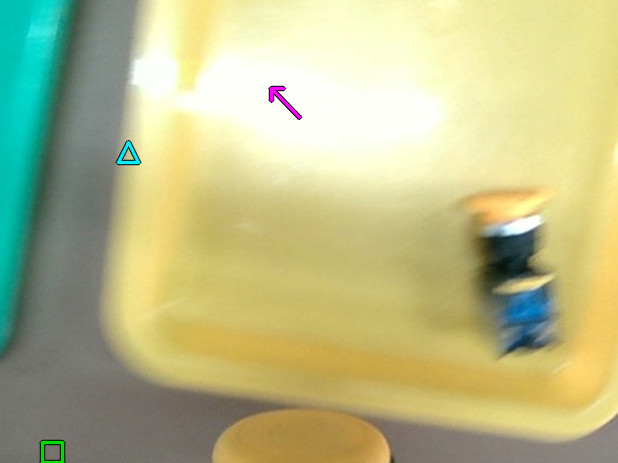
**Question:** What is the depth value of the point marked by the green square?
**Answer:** ~33.8 cm

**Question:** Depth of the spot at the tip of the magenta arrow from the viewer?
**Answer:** ~31.4 cm

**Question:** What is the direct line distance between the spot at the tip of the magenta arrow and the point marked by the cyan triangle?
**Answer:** ~7.7 cm

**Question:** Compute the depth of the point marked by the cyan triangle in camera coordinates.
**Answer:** ~31.9 cm

